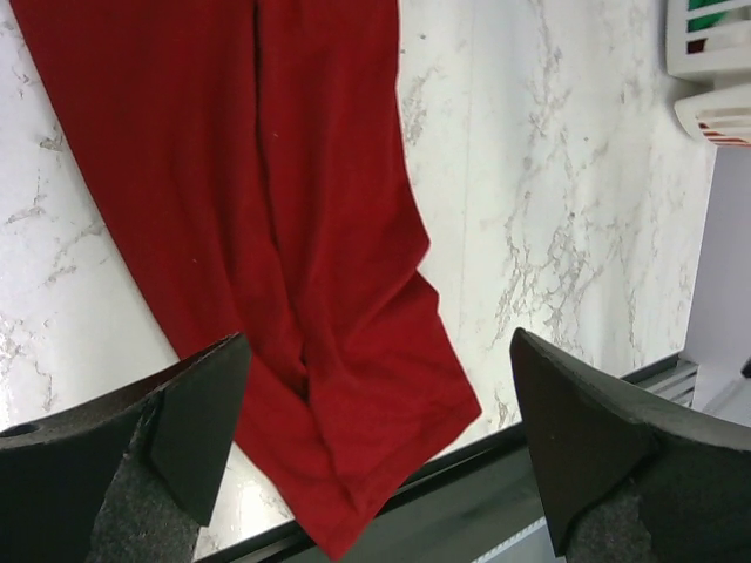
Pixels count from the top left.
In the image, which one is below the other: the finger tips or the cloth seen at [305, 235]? the finger tips
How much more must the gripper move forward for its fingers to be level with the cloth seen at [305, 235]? 0.140 m
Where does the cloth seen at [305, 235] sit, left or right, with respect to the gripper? left
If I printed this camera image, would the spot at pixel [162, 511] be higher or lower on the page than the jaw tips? lower
